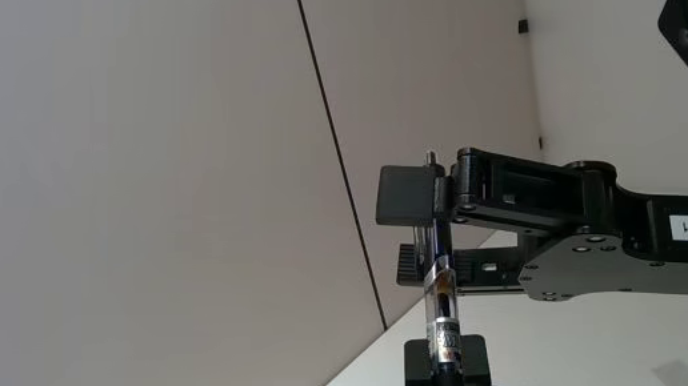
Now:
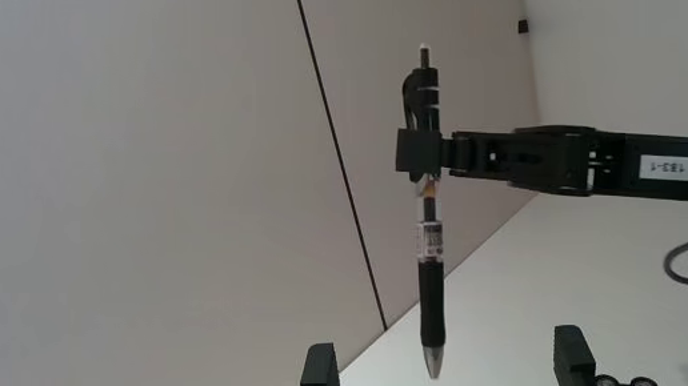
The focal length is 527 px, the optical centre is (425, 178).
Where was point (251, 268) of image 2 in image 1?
[250, 268]
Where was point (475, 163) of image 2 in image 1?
moved
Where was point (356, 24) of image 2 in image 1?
[357, 24]
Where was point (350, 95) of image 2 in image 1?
[350, 95]
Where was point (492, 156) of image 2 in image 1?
moved
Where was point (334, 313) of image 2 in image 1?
[333, 313]
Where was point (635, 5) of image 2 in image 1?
[635, 7]
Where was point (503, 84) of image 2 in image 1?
[503, 85]
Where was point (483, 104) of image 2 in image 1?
[483, 105]
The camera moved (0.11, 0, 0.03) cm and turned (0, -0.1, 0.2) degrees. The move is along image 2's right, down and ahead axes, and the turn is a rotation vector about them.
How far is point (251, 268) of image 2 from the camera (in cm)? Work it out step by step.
Same point in image 1: (250, 268)
Lens distortion: small
With the camera's turn undone = (250, 268) rotated by (0, 0.1, -0.2) degrees = (251, 269)
Disparity in y = 269 - 268 = 1 px, too small to triangulate
Depth ≈ 42.5 cm
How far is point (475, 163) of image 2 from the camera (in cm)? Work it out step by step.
Same point in image 1: it moved, so can't triangulate
Depth ≈ 21.9 cm
